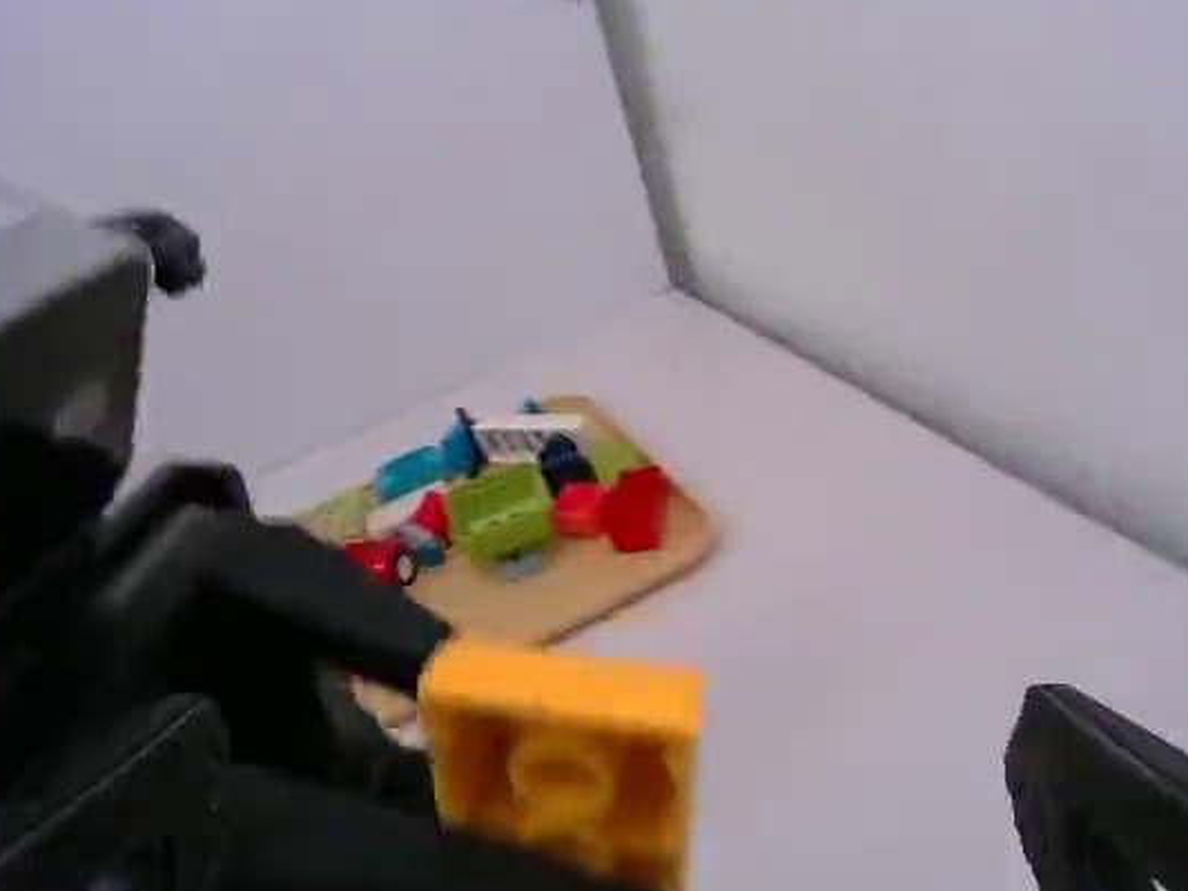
estimated width of the block - 0.033 meters
the block camera depth - 0.106 meters
